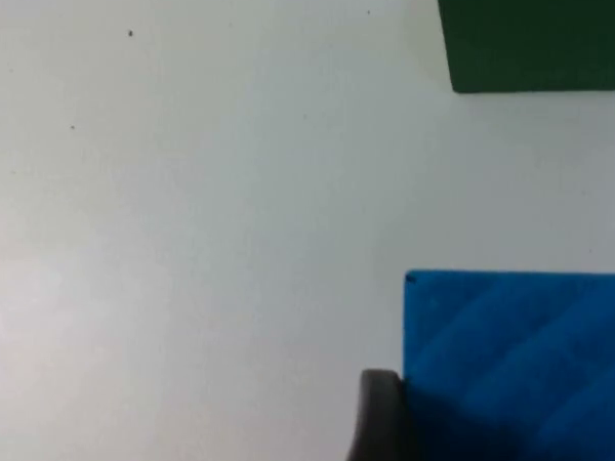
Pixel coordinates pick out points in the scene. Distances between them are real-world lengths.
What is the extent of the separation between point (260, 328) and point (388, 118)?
7.5cm

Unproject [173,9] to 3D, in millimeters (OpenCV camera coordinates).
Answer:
(-48, -80, 229)

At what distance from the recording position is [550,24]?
15.3 centimetres

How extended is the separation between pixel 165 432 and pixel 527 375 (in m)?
0.117

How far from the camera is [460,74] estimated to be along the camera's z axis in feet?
0.586

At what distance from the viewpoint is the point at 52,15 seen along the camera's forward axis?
247mm

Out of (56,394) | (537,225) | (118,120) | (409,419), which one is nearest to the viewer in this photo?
(409,419)

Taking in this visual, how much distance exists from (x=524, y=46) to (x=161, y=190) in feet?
0.391

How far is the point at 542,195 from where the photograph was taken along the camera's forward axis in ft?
0.566

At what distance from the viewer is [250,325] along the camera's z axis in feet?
0.614

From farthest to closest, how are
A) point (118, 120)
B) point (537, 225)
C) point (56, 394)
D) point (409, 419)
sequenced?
point (118, 120) > point (56, 394) > point (537, 225) > point (409, 419)

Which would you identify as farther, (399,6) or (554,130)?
(399,6)

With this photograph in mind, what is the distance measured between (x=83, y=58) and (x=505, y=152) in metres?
0.156

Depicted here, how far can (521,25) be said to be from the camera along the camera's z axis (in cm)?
15.5

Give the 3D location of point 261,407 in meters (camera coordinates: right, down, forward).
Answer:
(-0.013, 0.051, 0.179)

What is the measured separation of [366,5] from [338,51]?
0.69 inches

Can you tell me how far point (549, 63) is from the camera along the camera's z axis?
16.8 cm

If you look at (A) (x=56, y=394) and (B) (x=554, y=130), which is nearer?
(B) (x=554, y=130)

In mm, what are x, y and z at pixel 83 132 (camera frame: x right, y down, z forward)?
(-81, -35, 227)

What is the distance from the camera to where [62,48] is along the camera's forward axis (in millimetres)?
240

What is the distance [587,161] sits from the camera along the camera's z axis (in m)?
0.172

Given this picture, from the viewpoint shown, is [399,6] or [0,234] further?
[0,234]

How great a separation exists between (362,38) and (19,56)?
0.447 feet
